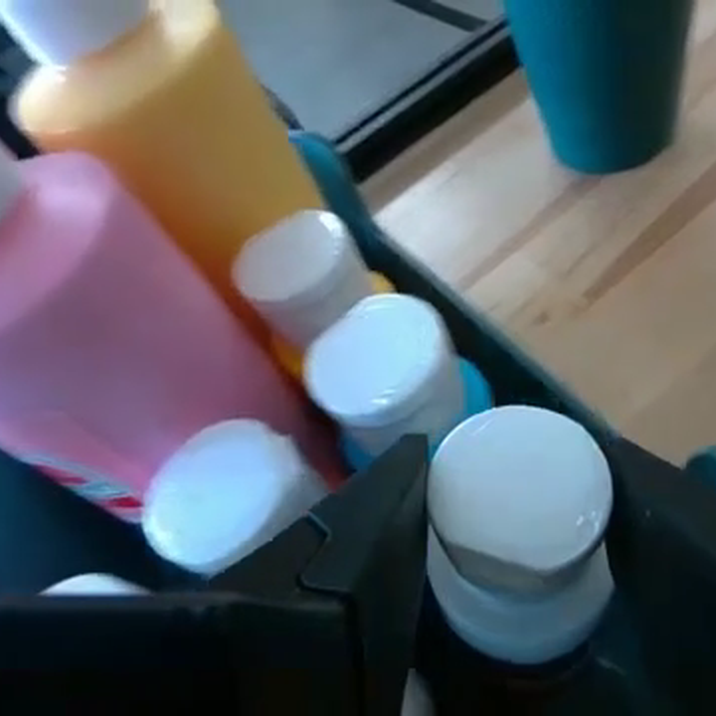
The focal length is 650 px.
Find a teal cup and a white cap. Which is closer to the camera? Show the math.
Teal cup: at (599, 46), depth ≈ 22.2 cm
White cap: at (237, 486), depth ≈ 10.8 cm
Comparison: 10.8 < 22.2
Answer: white cap
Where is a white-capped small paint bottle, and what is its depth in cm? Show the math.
Pixel: (520, 474)
Edges: (430, 536), (603, 536)
Size in the image = 603 - 430 = 173 px
Physical size ≈ 2.4 cm
Depth = focal length × physical size / size in the image = 650 × 2.4 / 173 = 9.0 cm
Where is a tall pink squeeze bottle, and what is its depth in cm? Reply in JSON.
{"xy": [38, 317], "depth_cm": 9.5}
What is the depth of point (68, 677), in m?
0.04
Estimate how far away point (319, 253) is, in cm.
13.7
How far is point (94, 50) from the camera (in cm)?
12.4
